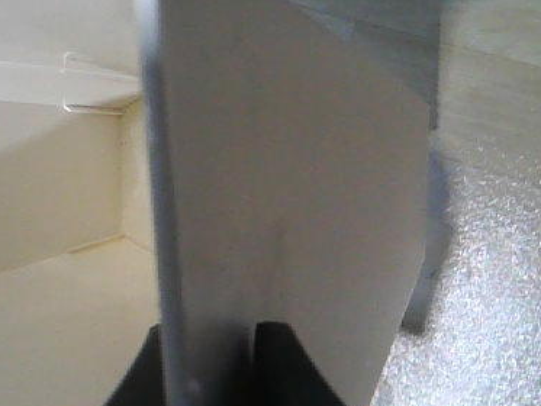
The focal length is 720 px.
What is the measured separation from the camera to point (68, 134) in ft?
1.60

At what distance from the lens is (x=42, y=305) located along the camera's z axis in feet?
1.40

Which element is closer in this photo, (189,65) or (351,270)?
(189,65)

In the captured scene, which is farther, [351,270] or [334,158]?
[351,270]

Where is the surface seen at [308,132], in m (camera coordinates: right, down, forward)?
(0.008, -0.015, 0.150)

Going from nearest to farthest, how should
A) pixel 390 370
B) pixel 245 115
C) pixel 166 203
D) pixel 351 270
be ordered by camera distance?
pixel 166 203
pixel 245 115
pixel 351 270
pixel 390 370

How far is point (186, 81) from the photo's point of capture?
0.09 metres

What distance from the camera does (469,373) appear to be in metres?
0.79

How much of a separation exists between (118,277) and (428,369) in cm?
43.2

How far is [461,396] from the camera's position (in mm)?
788

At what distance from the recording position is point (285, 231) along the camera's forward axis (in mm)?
136

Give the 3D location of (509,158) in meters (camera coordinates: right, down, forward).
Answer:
(0.255, -0.048, 0.793)

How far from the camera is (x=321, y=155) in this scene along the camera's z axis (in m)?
0.16

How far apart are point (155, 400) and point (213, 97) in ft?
0.13

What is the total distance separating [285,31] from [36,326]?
0.32 metres

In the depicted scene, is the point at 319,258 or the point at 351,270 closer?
the point at 319,258

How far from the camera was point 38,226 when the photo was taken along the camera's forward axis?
0.48 metres

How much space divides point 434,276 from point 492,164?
135 millimetres

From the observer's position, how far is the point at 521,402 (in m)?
0.77

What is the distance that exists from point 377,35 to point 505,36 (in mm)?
135

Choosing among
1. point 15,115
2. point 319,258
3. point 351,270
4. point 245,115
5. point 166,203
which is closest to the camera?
point 166,203

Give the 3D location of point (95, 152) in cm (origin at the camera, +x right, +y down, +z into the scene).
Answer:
(-12.9, -3.7, 52.3)

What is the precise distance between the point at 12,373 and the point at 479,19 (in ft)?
2.13
